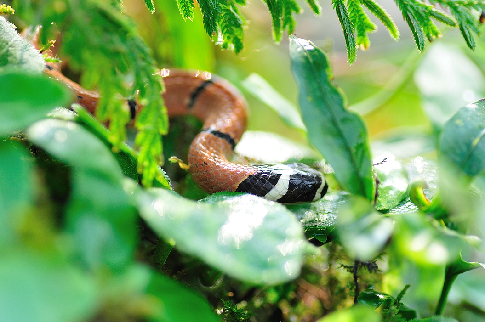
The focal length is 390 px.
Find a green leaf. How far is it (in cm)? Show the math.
Position in the image: (230, 233)
Opposite edges: (139, 204), (301, 255)
Apparent size = sqrt((301 - 139)**2 + (255 - 204)**2) = 170 px
True size ~ 4.0 cm
Depth = focal length * true size / apparent size = 390 * 4.0 / 170 = 9.2 cm
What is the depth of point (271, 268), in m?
0.09
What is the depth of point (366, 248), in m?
0.10
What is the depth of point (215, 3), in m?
0.13
